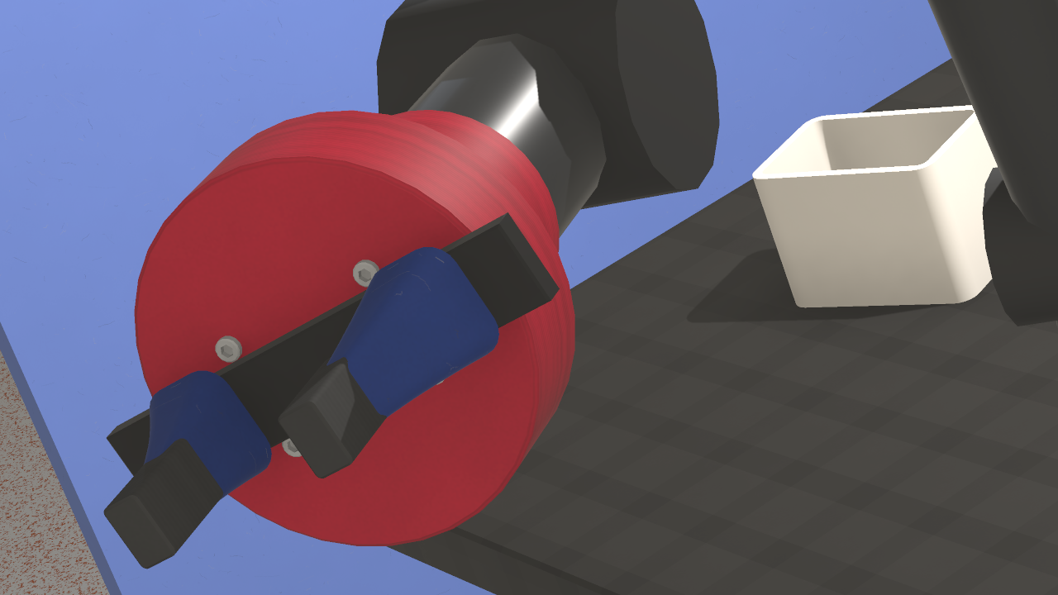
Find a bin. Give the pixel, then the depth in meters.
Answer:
(880, 207), 1.403 meters

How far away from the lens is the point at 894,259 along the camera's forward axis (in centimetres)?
141.3

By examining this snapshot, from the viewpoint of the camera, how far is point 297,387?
60.7 cm

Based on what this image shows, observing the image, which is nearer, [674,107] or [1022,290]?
[674,107]

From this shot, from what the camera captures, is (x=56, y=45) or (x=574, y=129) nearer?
(x=574, y=129)

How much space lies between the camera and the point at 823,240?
142.9 cm

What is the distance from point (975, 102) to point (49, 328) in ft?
2.653

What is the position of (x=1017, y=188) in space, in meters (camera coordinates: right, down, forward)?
(0.154, -0.035, 1.040)

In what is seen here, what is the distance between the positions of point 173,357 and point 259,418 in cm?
2.1

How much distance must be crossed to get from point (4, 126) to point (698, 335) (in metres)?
0.428

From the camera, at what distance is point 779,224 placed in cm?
143.8

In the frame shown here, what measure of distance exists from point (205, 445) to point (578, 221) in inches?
51.34

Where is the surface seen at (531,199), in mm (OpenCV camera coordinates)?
(0, -19, 645)

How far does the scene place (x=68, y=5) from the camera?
170.5cm

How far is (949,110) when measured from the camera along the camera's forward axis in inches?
56.27

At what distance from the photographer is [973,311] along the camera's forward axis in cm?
139.5

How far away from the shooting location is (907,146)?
1.451m

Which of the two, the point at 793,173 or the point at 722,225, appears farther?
the point at 722,225
